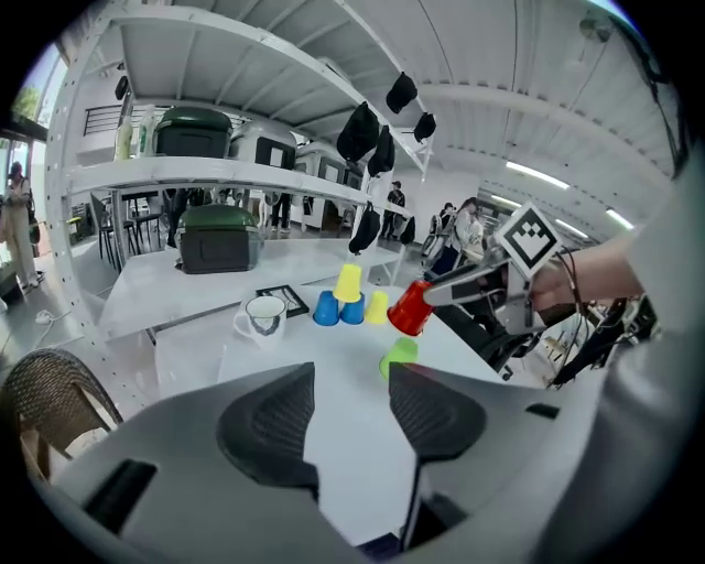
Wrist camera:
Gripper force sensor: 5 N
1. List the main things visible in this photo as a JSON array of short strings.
["plastic cups", "white mug", "white tables", "metal shelving", "containers with green lids", "black hanging bags or caps", "gripper fingers", "black and white marker", "wicker chair", "people", "ceiling lights"]
2. The point at [350, 164] closer than the green cup seen at [400, 356]? (Y/N)
N.
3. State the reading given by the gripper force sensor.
The gripper force sensor reads 5 N.
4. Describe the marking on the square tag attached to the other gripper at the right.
Black and white blocky fiducial pattern
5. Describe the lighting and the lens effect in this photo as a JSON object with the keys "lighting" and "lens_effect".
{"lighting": "bright indoor light with ceiling strip lights", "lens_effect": "strong fisheye distortion with dark corners"}
6. Give me the depth of the red cup seen at [410, 308].
0.242 meters.
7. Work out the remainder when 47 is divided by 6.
The remainder when 47 is divided by 6 is 5.
